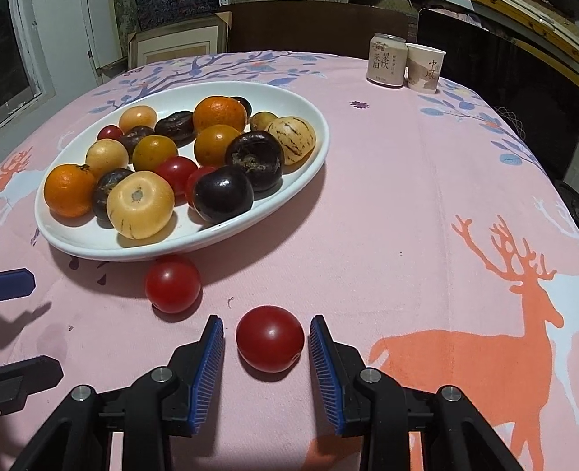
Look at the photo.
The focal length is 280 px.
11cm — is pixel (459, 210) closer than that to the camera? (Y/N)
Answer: N
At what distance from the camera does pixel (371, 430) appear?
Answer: About 5.6cm
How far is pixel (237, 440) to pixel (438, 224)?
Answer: About 18.6cm
